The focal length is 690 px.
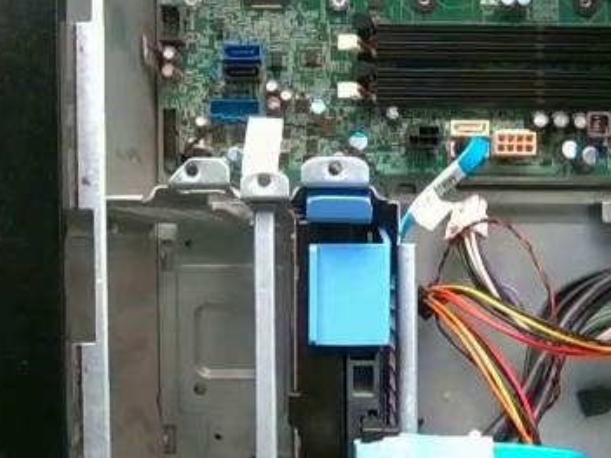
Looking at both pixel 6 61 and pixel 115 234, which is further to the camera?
pixel 115 234

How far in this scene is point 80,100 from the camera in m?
0.169

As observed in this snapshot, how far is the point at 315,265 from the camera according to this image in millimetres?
175

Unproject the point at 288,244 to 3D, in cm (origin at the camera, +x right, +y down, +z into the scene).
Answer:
(-0.4, 0.4, 18.4)

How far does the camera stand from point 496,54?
31.2cm

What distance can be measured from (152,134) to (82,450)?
0.175 m

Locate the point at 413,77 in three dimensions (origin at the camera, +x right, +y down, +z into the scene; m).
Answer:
(0.049, -0.068, 0.313)

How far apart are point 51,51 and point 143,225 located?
141 millimetres

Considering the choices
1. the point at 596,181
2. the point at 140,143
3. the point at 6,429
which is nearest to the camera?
the point at 6,429

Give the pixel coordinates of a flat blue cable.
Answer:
(472, 455)

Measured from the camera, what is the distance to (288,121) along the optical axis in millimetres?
318

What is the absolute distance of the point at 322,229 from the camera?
0.179 m

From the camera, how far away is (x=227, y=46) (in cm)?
31.3

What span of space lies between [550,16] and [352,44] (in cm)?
9.7

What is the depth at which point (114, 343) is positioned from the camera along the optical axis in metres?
0.257

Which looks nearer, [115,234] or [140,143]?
[115,234]

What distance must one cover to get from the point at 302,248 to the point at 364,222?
19 mm

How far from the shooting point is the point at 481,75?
312 millimetres
